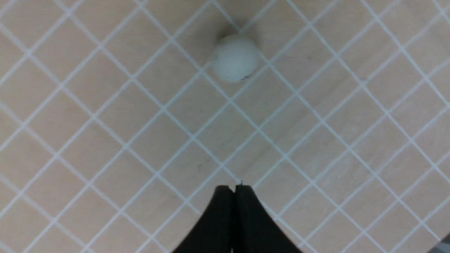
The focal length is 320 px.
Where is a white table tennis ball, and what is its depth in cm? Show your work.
Location: (236, 55)
Opposite edges: (232, 82), (240, 34)
Span in the image = √((240 − 232)² + (82 − 34)²) = 49 px
Physical span ≈ 3.9 cm
Depth = focal length × physical span / span in the image = 320 × 3.9 / 49 = 25.5 cm
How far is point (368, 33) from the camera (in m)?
0.290
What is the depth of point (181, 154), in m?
0.294
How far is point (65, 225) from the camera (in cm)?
29.2
